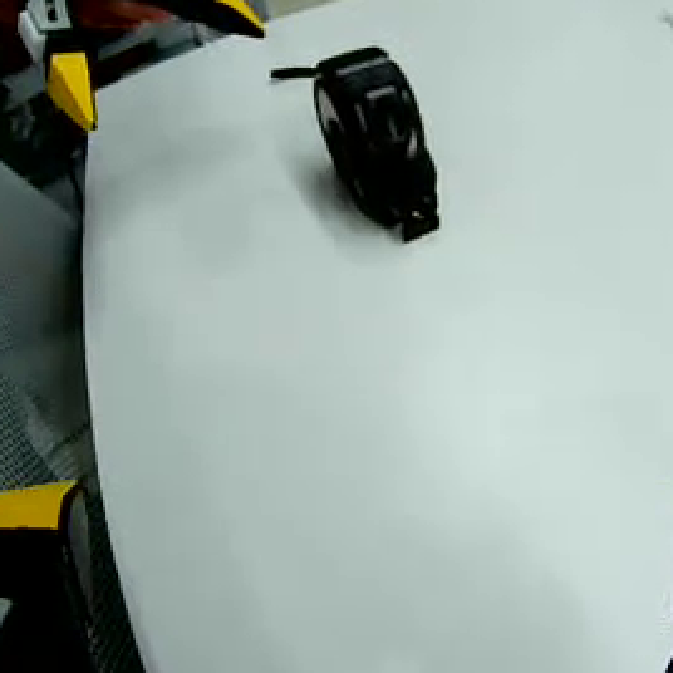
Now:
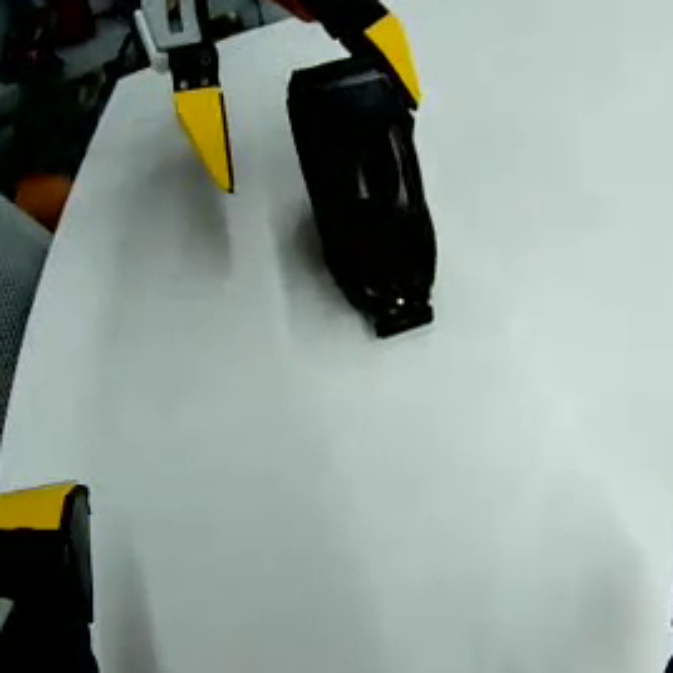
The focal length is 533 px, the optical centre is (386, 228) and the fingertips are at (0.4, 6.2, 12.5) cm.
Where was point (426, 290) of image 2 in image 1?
[434, 204]
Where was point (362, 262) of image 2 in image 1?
[384, 190]
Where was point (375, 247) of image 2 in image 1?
[391, 179]
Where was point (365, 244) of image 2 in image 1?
[384, 178]
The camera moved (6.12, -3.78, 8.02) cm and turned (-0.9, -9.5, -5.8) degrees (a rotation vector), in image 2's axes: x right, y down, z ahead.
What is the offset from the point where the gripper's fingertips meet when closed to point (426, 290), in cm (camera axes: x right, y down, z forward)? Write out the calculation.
Same point in image 1: (434, 204)
Lens distortion: small
With the camera's turn undone = (434, 204) rotated by (0.9, 9.5, 5.8) degrees = (528, 204)
Disparity in x = 528 − 426 = 102 px
Pixels from centre = 528 − 386 = 142 px
Depth = (focal length × move right − pixels from centre × move ahead) ÷ disparity = (533 × 6.12 − 142 × 8.02) ÷ 102 = (3261.96 − 1138.84) ÷ 102 = 2123.12 ÷ 102 = 20.8 cm
Right of the camera = (x − centre x) × depth ÷ focal length = (426 − 386) × 20.8 ÷ 533 = 1.6 cm
Down from the camera = (y − centre y) × depth ÷ focal length = (290 − 228) × 20.8 ÷ 533 = 2.4 cm
Offset = (right, down, depth) − fingertips = (1.6, 2.4, 20.8) − (0.4, 6.2, 12.5) = (1.2, -3.8, 8.3) cm
Would the fingertips close on that exact spot? no
